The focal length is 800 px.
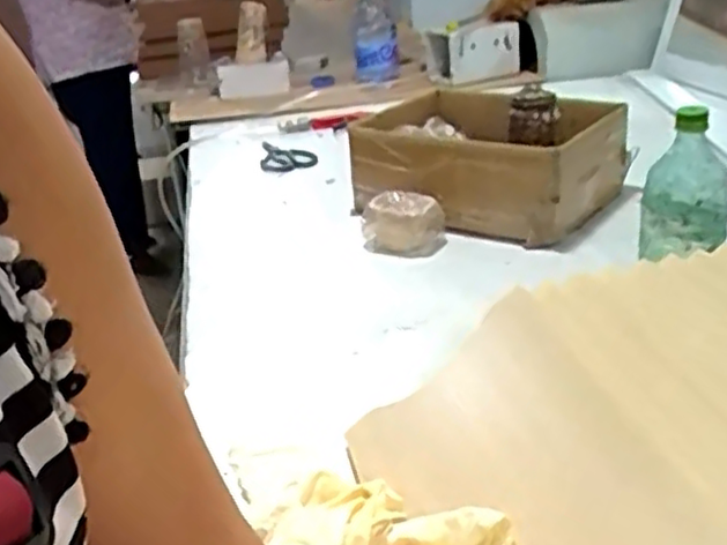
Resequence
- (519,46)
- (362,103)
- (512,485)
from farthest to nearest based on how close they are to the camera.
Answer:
(519,46) → (362,103) → (512,485)

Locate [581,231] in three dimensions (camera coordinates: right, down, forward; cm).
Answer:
(27.4, -5.2, 101.2)

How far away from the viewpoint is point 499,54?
2078 mm

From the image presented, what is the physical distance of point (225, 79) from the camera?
200.9 centimetres

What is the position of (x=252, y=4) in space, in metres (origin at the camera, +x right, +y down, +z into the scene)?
(-0.279, -0.674, 2.006)

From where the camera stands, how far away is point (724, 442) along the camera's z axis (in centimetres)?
46.3

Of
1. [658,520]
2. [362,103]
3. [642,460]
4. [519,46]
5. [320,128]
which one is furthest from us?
[519,46]

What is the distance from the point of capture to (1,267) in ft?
0.610

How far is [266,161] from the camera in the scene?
1.470 m

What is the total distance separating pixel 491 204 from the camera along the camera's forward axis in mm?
1020

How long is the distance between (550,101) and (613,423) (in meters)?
0.588

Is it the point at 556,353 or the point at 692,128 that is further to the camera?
the point at 692,128

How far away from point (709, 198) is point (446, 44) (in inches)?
51.89

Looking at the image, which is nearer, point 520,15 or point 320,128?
point 320,128

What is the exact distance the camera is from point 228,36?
206.0 cm

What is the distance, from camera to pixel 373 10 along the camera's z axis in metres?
2.042

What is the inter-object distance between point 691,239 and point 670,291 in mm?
218

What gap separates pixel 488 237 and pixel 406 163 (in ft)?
0.473

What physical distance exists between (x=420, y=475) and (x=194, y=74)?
173.9 cm

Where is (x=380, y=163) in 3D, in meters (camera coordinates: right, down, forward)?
(0.023, -0.147, 1.077)

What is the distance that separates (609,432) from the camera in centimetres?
51.5

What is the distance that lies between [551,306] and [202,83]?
1.654 meters
